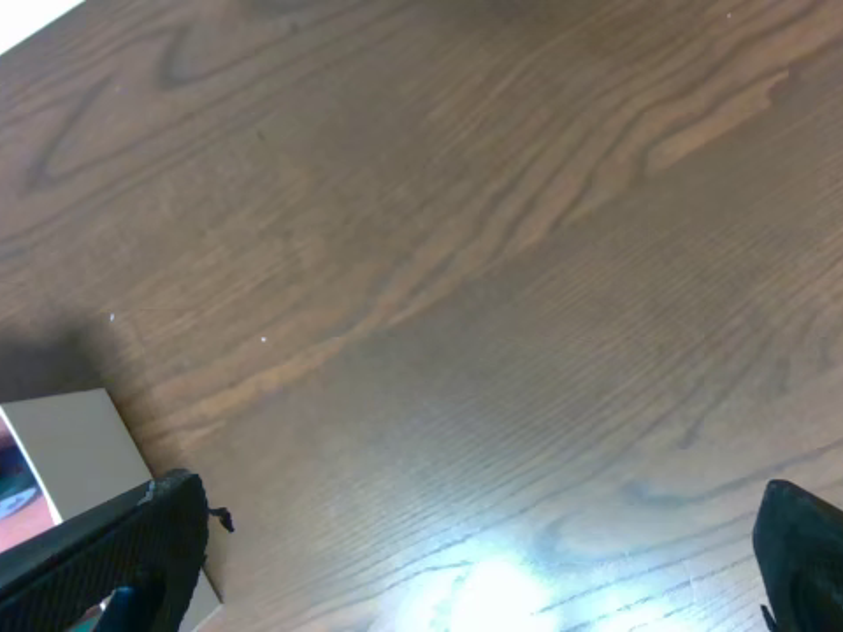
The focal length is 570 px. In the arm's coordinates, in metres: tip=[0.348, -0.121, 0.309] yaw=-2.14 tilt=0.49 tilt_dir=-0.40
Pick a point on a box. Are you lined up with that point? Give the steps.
Box: at (67, 430)
Where the gripper would land: (516, 386)
Gap right in the picture ≈ -0.302 m
Gap up in the picture ≈ -0.031 m
Picture right, in the arm's axes = (cos(yaw), sin(yaw)) = (cos(-2.14), sin(-2.14)) = (-0.539, -0.842)
Picture up, in the arm's axes = (-sin(yaw), cos(yaw)) = (0.842, -0.539)
Move = gap right * picture right + gap up * picture up = -0.302 * (-0.539, -0.842) + (-0.031) * (0.842, -0.539) = (0.137, 0.271) m
New position = tip + move = (0.348, -0.121) + (0.137, 0.271) = (0.485, 0.150) m
Distance to move = sqrt(0.137^2 + 0.271^2) = 0.304 m
Lined up (within 0.02 m)? 0.304 >= 0.02, so no
